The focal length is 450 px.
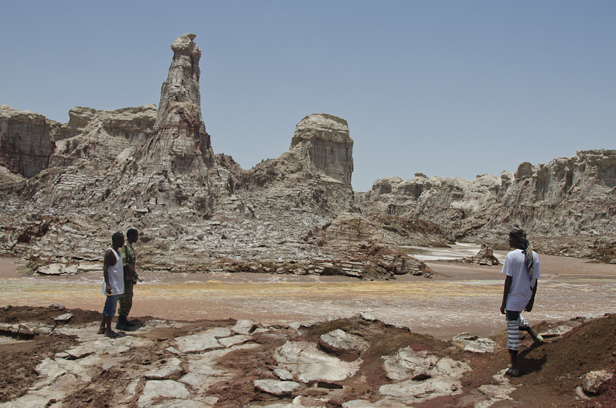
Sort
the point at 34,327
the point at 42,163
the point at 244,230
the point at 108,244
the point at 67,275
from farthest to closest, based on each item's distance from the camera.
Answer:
the point at 42,163, the point at 244,230, the point at 108,244, the point at 67,275, the point at 34,327

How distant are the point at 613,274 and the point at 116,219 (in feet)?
86.9

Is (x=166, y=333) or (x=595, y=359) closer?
(x=595, y=359)

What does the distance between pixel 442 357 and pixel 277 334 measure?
243cm

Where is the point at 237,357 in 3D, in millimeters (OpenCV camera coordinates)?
(-907, 1972, 5828)

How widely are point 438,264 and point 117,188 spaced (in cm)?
1970

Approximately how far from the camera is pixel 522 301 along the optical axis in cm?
495

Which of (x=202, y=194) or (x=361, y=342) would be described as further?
(x=202, y=194)

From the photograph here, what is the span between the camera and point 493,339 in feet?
20.6

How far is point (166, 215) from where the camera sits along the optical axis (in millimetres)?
24349

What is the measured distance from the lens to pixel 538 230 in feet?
183

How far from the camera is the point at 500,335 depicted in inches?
252

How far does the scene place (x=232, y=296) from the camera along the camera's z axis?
12.2m

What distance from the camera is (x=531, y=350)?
5109 millimetres

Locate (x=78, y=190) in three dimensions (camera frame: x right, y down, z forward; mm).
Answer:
(-14295, -819, 27890)

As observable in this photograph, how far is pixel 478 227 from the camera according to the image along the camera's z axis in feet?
216

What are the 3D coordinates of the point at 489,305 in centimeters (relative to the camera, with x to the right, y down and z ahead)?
(465, 261, 1176)

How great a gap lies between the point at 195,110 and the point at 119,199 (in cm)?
783

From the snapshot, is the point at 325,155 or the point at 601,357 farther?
the point at 325,155

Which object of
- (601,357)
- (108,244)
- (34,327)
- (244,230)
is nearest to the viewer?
(601,357)

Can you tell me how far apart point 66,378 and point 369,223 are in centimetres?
2017

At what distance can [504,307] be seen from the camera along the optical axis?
500 cm

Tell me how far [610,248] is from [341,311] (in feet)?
115
